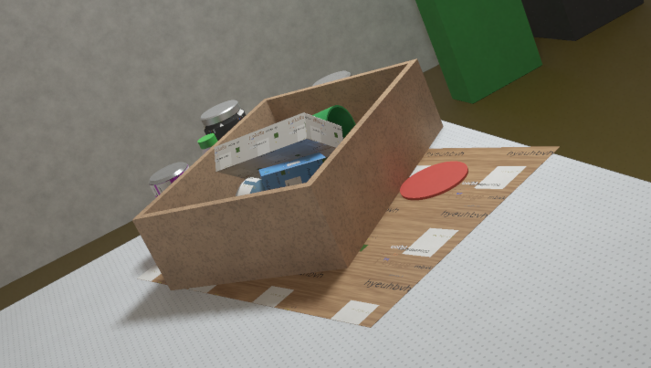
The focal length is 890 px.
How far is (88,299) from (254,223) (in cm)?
38.3

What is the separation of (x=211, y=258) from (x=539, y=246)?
452 mm

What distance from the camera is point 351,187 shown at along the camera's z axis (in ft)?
3.759

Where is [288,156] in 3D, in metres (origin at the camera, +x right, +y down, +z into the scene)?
(-0.054, -0.039, 1.267)

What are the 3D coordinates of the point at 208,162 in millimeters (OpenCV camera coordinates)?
(-180, -32, 1364)

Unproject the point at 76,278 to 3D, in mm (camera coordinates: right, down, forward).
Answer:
(-413, 157, 1470)

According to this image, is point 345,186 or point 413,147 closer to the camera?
point 345,186

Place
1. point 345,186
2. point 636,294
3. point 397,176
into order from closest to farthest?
point 636,294 < point 345,186 < point 397,176

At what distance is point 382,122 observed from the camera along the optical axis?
48.94 inches

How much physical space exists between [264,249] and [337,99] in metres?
0.394

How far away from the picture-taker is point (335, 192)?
111.0 cm

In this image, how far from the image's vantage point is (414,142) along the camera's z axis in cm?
132.0

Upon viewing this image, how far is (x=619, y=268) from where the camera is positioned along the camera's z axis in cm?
87.0

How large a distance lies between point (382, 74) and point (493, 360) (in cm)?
67.3

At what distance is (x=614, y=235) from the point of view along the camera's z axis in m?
0.929

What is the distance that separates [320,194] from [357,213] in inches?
3.40

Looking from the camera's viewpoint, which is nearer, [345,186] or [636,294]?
[636,294]

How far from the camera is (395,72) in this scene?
4.555 feet

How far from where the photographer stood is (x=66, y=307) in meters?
1.374

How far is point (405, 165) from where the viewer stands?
1283mm

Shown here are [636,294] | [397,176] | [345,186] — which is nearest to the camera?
[636,294]

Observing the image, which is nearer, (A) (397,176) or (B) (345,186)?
(B) (345,186)

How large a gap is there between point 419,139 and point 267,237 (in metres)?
0.323
